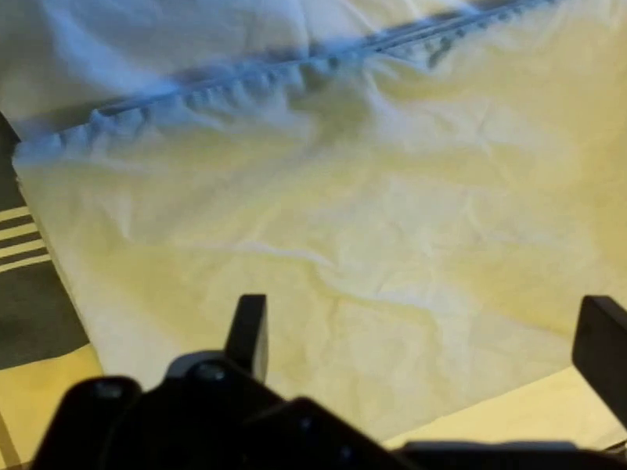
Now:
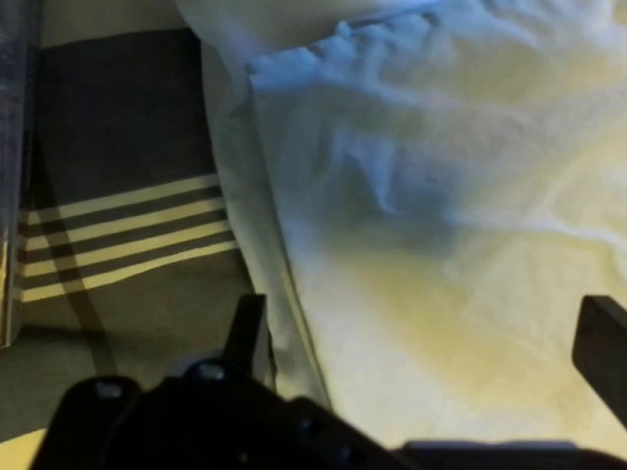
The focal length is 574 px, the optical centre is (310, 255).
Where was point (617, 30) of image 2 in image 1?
[292, 115]
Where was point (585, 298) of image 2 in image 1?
on the gripper
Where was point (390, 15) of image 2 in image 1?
[128, 106]
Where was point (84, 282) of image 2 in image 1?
out of view
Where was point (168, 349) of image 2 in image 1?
[16, 331]
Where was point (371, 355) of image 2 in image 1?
[132, 339]
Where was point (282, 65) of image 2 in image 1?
[37, 148]
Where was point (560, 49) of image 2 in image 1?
[246, 130]
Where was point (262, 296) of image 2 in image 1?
on the gripper
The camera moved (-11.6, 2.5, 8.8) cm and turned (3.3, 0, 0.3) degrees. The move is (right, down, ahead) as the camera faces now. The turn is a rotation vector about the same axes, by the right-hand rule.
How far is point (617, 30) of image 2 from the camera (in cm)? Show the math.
Match in image 1: (292, 115)
Lens distortion: small
Without the rotation = (292, 115) rotated by (-3.3, 0, -0.3) degrees = (292, 150)
Shift in x = 292 - 617 = -325 px
Pixels from centre = 292 - 310 = -18 px
Depth = (focal length · move right - pixels from centre · move ahead) / shift = (574 · (-11.6) - (-18) · 8.8) / (-325) = (-6658.4 - (-158.4)) / (-325) = -6500 / (-325) = 20.0 cm
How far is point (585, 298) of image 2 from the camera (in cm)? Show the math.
Match in image 1: it moves with the camera, so can't triangulate
Estimated depth ≈ 15.5 cm
